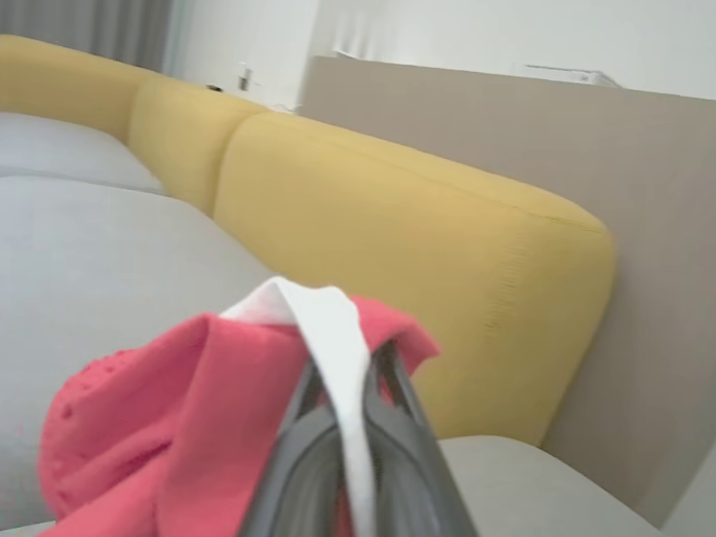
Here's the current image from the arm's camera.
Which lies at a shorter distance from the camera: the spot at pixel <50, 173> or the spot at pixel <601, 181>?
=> the spot at pixel <601, 181>
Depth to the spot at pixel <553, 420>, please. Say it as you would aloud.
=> ninety-five centimetres
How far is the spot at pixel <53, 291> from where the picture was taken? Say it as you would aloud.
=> seventy centimetres
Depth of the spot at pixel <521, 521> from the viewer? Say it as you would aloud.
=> fifty centimetres
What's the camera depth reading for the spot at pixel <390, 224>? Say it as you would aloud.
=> ninety centimetres
